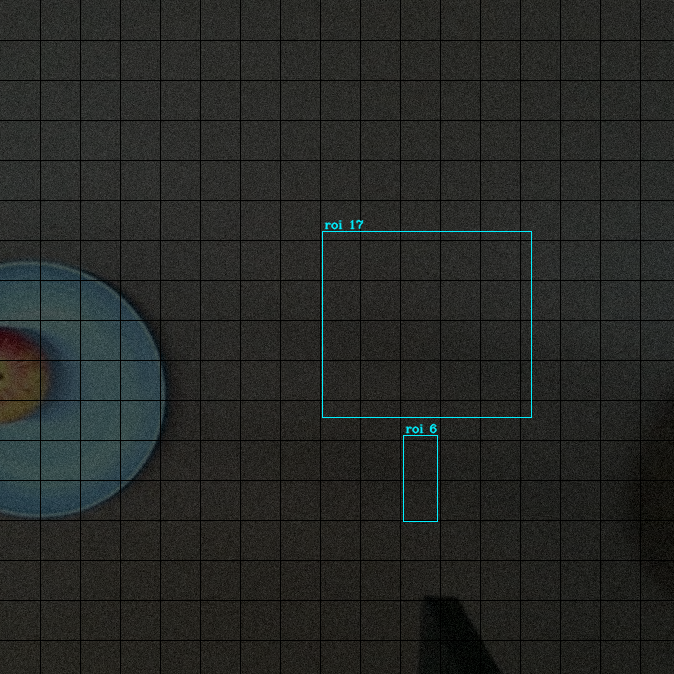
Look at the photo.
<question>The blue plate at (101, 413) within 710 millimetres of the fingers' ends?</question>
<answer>Yes</answer>
